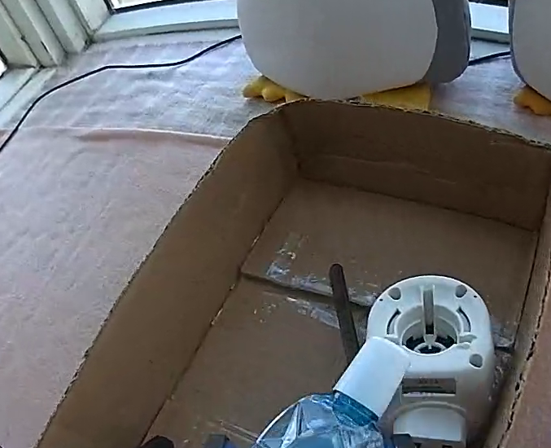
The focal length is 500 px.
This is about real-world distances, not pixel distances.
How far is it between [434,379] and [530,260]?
0.115 metres

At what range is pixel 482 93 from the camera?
356 mm

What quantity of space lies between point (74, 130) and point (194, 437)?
1.159ft

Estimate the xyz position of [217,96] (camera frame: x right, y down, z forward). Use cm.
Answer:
(-5.1, -11.4, 43.7)

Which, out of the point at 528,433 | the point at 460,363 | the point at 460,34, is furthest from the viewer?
the point at 460,34

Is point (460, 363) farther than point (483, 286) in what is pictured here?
No

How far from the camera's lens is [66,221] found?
1.254ft

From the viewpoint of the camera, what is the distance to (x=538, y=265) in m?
0.215

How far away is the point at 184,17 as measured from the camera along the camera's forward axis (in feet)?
1.778

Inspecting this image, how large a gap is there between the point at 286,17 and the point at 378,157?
13.1 cm

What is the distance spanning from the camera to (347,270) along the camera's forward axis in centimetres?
27.1

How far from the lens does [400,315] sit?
7.80 inches

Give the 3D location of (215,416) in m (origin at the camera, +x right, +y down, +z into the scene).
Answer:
(-0.031, 0.095, 0.237)

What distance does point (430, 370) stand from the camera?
17.0 centimetres

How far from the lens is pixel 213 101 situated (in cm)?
43.4

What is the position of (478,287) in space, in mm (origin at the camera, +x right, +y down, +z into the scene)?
(105, 30, 244)

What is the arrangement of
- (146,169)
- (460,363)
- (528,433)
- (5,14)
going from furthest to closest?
(5,14) → (146,169) → (528,433) → (460,363)

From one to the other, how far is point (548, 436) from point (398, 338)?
0.290ft

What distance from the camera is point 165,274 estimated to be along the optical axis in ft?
0.798

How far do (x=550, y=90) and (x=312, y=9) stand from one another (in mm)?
172

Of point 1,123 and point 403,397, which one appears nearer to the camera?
point 403,397

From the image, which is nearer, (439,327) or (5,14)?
(439,327)

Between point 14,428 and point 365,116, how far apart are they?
0.929ft
